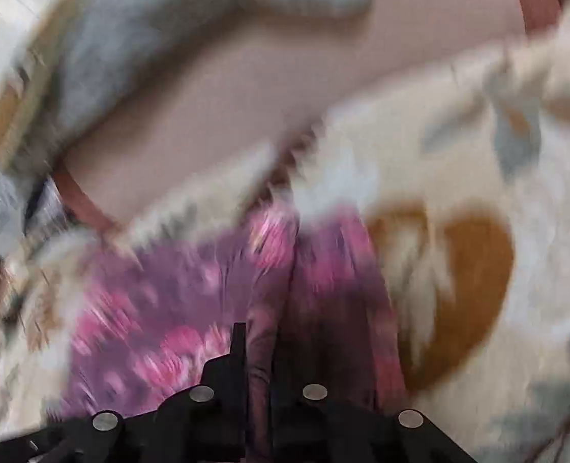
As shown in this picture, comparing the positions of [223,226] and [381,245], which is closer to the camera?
[381,245]

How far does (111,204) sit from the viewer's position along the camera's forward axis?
396 mm

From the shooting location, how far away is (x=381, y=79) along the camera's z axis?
0.281 meters

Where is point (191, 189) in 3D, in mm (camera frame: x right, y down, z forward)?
(-108, -49, 351)

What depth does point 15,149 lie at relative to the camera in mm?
261

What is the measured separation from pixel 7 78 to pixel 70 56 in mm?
90

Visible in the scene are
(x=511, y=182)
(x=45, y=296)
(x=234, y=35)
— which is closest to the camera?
(x=511, y=182)

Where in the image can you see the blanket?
(551, 206)

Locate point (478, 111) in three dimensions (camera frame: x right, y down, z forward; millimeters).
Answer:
(147, -90, 191)

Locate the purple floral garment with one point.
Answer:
(165, 308)

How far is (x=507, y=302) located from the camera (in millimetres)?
116

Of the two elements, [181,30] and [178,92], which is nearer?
[181,30]

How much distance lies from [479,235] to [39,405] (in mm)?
462

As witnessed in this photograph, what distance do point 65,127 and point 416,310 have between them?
14.39 inches

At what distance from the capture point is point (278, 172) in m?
0.277

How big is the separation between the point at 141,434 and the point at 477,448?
0.411 ft

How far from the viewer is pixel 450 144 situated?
0.617 feet

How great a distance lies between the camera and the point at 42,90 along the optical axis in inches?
8.70

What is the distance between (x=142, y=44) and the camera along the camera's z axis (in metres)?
0.230
